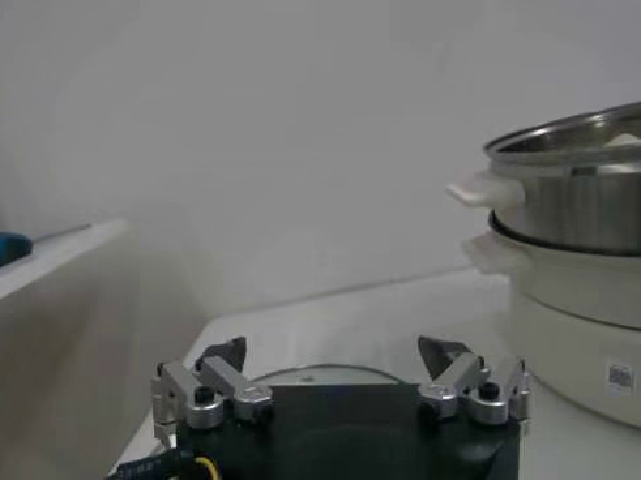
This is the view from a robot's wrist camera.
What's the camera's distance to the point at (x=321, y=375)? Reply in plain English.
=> Seen from the camera, the point at (x=321, y=375) lies at a depth of 19.5 inches.
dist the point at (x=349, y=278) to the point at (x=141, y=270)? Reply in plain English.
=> The segment joining the point at (x=349, y=278) and the point at (x=141, y=270) has a length of 14.3 inches.
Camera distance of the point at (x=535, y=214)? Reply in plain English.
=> The distance from the camera to the point at (x=535, y=214) comes out to 13.2 inches.
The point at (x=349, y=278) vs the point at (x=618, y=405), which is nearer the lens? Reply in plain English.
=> In the comparison between the point at (x=349, y=278) and the point at (x=618, y=405), the closer to the camera is the point at (x=618, y=405).
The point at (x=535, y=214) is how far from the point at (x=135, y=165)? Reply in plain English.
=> The point at (x=135, y=165) and the point at (x=535, y=214) sit about 23.8 inches from each other.
